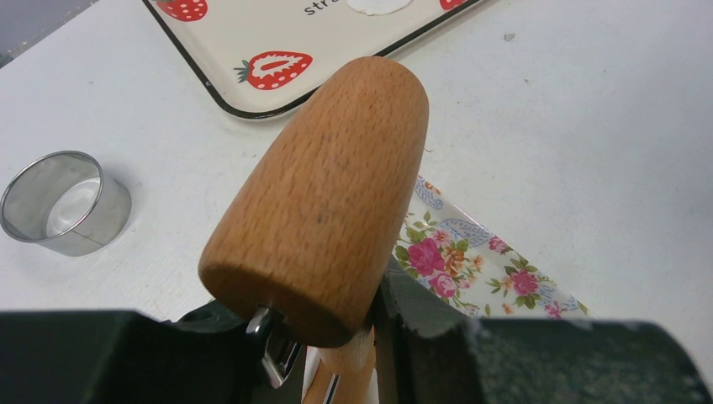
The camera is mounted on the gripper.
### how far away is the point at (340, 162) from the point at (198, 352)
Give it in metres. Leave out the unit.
0.046

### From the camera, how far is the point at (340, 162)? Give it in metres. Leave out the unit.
0.078

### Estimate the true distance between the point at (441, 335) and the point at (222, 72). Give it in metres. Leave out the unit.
0.344

